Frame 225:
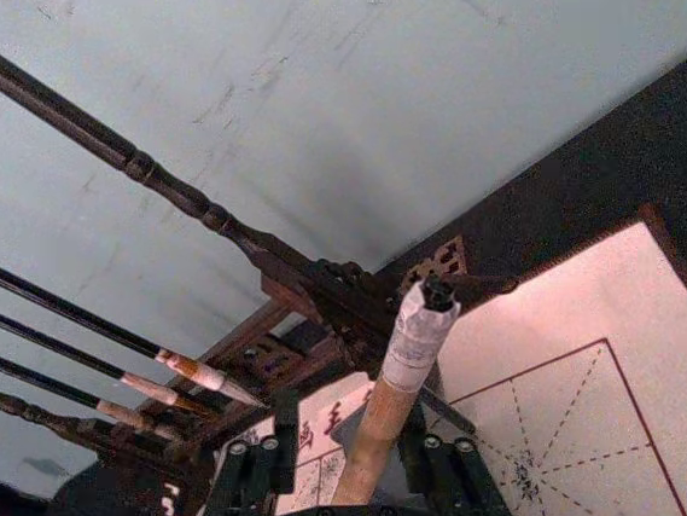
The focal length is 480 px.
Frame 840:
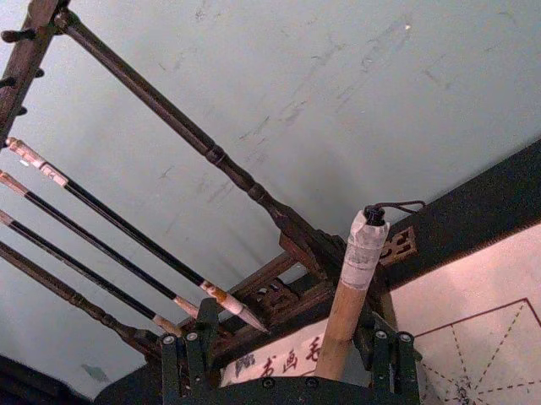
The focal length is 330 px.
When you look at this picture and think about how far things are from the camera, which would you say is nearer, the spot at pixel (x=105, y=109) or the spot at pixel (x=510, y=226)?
the spot at pixel (x=510, y=226)

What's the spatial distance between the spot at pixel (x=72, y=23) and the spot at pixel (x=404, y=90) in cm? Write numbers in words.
twenty-six centimetres

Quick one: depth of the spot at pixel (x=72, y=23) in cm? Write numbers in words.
twenty centimetres

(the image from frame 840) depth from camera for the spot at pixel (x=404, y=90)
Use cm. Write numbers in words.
thirty centimetres

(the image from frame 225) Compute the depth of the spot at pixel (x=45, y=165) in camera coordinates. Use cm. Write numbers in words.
thirty-four centimetres

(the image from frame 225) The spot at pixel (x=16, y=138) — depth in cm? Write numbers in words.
thirty-three centimetres

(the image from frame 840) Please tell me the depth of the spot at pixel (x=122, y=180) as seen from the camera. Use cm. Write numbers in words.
forty-one centimetres

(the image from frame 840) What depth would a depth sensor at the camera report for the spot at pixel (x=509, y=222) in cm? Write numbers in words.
twenty-six centimetres

